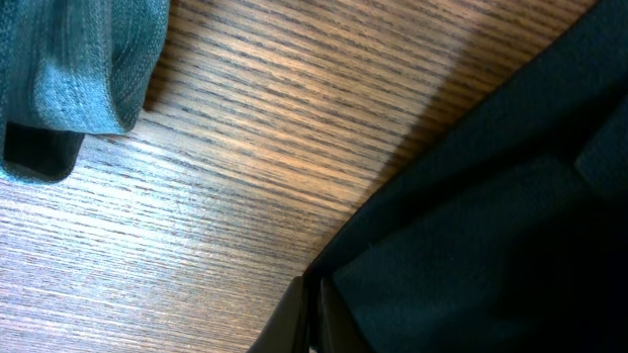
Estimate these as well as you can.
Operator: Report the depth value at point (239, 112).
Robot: 8.4 cm.
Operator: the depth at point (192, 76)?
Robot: 8.0 cm.
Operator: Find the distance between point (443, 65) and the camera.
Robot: 8.0 cm.
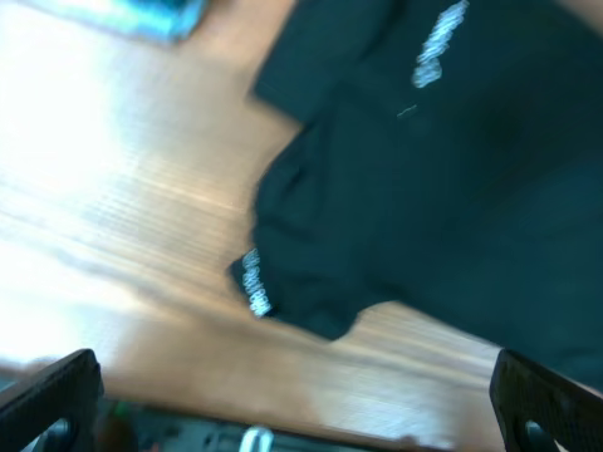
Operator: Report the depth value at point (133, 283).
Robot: 40.3 cm.
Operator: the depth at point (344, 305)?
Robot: 44.4 cm.
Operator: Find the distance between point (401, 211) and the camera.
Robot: 45.7 cm.
